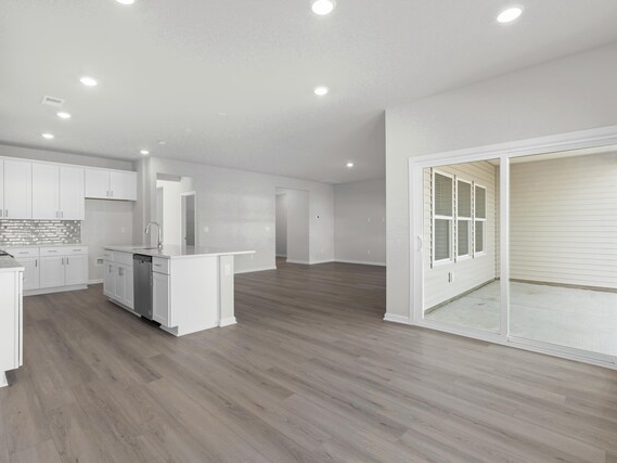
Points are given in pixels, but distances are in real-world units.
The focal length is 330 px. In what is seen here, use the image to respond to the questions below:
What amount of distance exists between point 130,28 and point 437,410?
3.40 meters

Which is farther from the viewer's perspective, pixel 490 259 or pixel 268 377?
pixel 490 259

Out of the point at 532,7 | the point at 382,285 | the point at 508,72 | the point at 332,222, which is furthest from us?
the point at 332,222

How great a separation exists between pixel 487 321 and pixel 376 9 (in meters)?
3.25

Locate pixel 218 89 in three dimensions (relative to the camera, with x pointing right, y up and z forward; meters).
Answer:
(-0.97, 1.53, 3.58)

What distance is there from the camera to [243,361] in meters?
2.90

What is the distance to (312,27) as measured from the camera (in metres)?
2.49

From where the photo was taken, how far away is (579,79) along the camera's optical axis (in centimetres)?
293

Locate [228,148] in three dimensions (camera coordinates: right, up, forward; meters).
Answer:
(-1.49, 1.54, 6.13)

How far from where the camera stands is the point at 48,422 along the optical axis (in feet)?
6.44

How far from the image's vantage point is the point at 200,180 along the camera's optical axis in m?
7.57

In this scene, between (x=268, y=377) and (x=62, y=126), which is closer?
(x=268, y=377)

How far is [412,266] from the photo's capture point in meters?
3.91

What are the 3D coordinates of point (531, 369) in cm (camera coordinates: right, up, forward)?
(180, -111, 277)

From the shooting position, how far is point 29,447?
1.73 metres

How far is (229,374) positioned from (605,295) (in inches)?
130

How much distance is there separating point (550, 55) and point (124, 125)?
5014 mm

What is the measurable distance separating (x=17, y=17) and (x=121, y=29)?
669 mm

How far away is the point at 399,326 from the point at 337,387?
5.51 feet

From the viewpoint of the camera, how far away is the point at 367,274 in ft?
26.6

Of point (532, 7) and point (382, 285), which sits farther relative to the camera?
point (382, 285)

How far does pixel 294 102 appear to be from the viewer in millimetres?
4001

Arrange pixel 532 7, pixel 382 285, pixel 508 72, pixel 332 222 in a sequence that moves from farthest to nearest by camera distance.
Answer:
pixel 332 222
pixel 382 285
pixel 508 72
pixel 532 7
